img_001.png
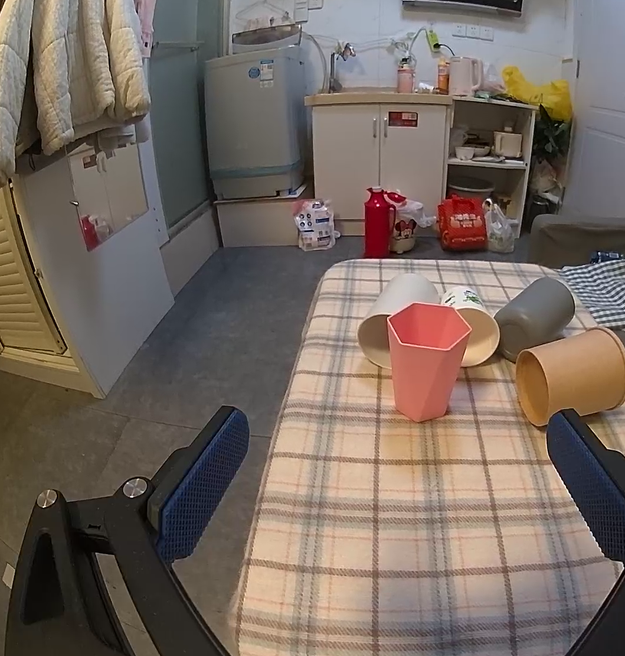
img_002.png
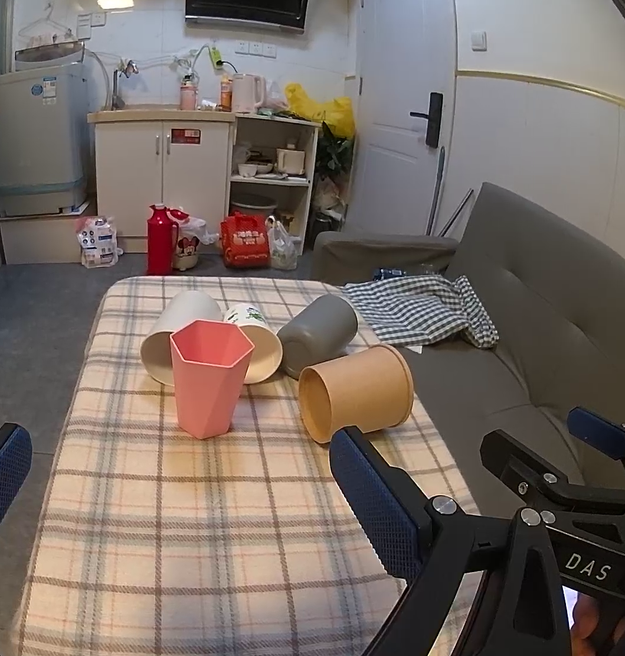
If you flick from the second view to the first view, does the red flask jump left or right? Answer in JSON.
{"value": "right"}

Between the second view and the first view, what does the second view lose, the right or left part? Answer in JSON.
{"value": "left"}

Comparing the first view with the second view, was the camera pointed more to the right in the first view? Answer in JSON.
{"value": "no"}

